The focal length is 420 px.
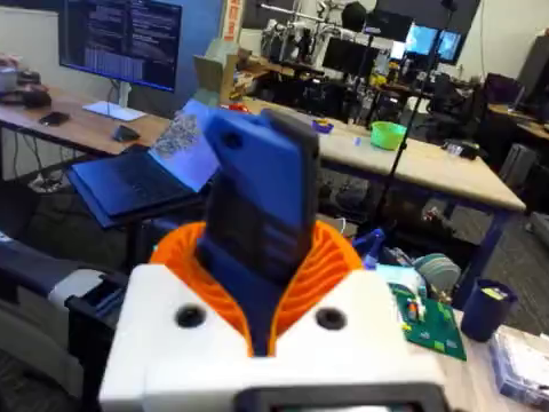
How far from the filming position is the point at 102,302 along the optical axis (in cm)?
39.2

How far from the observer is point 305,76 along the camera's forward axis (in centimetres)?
397.2

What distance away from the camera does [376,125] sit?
257.8 centimetres

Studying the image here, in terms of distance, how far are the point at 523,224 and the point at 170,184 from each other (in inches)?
162.85

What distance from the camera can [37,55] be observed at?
7.923 feet

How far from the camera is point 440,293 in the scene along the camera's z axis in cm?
106.9

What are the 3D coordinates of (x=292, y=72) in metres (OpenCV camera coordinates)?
(0.170, -1.312, 4.116)

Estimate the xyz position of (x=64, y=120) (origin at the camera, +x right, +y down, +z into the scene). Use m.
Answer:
(-0.909, -0.370, 1.752)

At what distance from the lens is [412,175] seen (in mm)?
2175

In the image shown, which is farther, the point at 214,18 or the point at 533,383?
the point at 214,18

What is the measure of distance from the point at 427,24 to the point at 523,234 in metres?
3.27

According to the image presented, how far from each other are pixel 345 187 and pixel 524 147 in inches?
95.21

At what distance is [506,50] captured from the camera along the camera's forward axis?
587.5 cm

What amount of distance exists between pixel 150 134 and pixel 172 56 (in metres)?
0.35

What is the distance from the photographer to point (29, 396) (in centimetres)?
146.8

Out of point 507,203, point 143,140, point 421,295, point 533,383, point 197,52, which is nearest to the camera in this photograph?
point 533,383

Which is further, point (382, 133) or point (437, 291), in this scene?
point (382, 133)

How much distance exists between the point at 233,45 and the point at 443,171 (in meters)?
1.40

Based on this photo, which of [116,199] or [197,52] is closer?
[116,199]

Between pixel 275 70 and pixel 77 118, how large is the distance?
272.7 cm

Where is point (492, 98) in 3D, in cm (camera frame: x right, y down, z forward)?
(290.9, -143.8, 578.8)

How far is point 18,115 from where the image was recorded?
169.9cm

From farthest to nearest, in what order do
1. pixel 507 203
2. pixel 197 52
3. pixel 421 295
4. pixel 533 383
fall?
pixel 197 52, pixel 507 203, pixel 421 295, pixel 533 383
